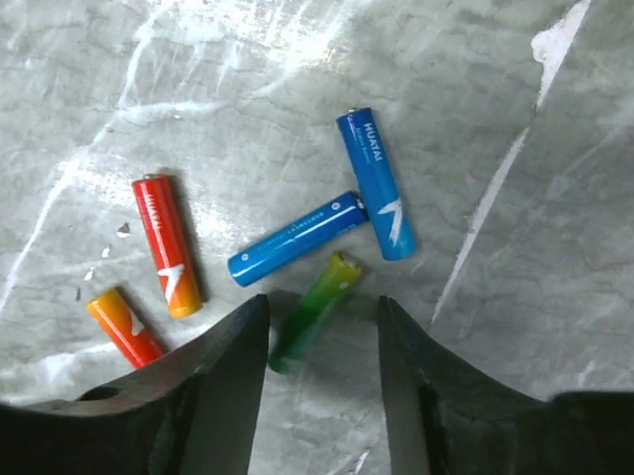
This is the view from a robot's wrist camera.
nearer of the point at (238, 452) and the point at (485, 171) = point at (238, 452)
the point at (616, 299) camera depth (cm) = 14
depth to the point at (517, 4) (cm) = 12
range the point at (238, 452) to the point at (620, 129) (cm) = 13
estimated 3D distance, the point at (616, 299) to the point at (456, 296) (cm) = 5
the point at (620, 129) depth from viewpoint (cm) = 13
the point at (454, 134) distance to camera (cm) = 13
